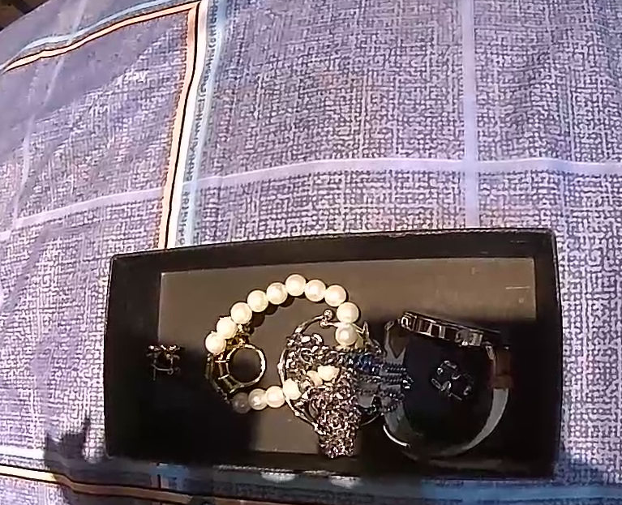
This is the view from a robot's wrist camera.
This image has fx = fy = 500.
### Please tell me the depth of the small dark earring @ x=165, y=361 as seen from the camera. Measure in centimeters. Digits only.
25.6

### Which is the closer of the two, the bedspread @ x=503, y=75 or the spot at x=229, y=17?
bedspread @ x=503, y=75

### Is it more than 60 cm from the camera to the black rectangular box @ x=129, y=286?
No.

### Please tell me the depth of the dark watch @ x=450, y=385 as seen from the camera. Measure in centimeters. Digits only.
20.8

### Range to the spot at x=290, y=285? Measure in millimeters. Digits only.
235

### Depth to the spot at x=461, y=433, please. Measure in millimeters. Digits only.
199

